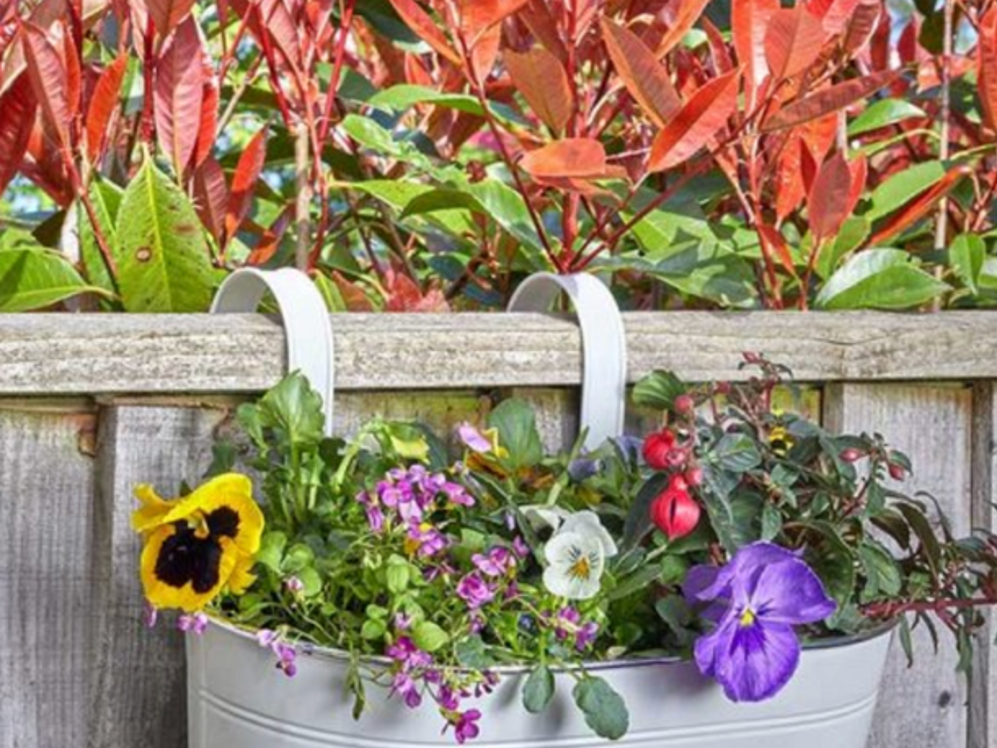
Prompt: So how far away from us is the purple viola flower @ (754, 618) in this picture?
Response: 1.25 m.

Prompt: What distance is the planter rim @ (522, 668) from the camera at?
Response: 1.25 m.

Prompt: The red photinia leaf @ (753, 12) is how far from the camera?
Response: 1.39 m.

